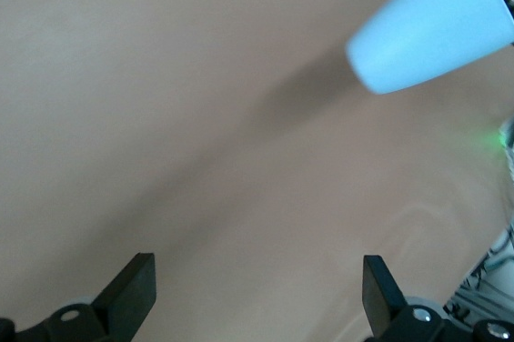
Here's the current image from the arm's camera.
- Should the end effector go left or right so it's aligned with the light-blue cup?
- Right
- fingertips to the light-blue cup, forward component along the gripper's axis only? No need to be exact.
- About 158 mm
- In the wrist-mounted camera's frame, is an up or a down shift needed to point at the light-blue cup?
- Up
